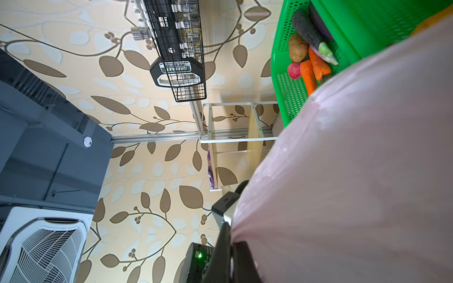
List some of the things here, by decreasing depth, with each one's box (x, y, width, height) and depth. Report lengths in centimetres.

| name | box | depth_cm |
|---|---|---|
| pink radish | [288, 62, 14, 18] | 48.7 |
| orange carrot | [300, 60, 17, 36] | 44.3 |
| brown potato | [288, 32, 20, 30] | 42.9 |
| eggplant | [292, 9, 41, 47] | 38.7 |
| orange carrot | [309, 46, 22, 35] | 38.2 |
| eggplant | [308, 1, 26, 39] | 36.8 |
| black wire basket | [143, 0, 63, 102] | 30.9 |
| green plastic basket | [271, 0, 182, 126] | 20.9 |

